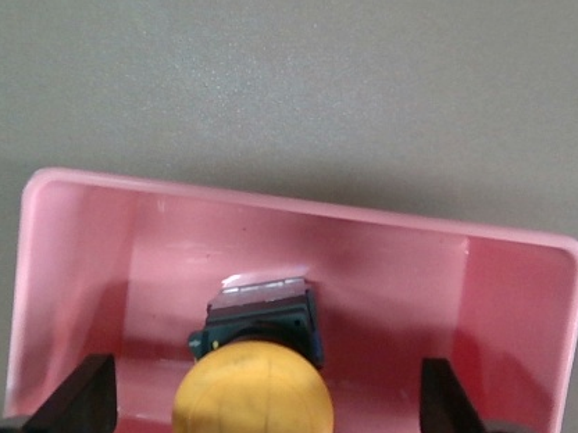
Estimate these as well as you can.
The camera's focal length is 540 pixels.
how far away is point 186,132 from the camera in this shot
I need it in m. 0.202 meters.
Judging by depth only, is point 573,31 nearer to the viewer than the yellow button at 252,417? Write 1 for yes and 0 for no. 0
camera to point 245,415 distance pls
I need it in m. 0.130 meters.
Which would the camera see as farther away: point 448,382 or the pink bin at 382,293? The pink bin at 382,293.
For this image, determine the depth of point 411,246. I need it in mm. 205 millimeters.
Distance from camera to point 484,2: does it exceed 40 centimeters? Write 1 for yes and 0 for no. 0
